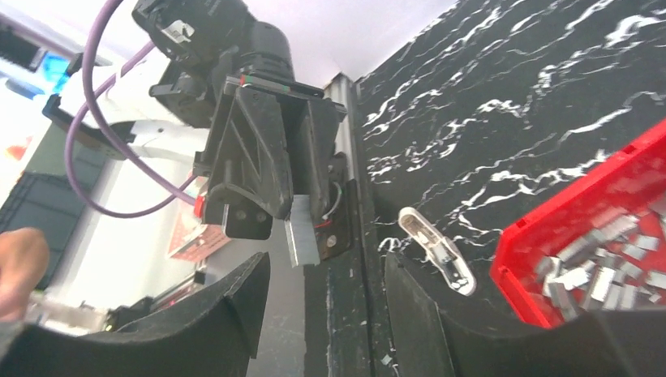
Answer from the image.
pixel (63, 281) camera range ... 188cm.
distance pixel (563, 143) to pixel (63, 281) ... 235cm.
pixel (563, 143) camera depth ... 37cm.
farther from lens, pixel (339, 117) or pixel (570, 175) ... Pixel (570, 175).
depth reading for pixel (433, 354) ... 8cm.
Distance (pixel (433, 354), pixel (570, 175)) ... 34cm.
closest between pixel (320, 125) and pixel (295, 248) ... Pixel (295, 248).
pixel (295, 248) distance from pixel (339, 117) ... 10cm.
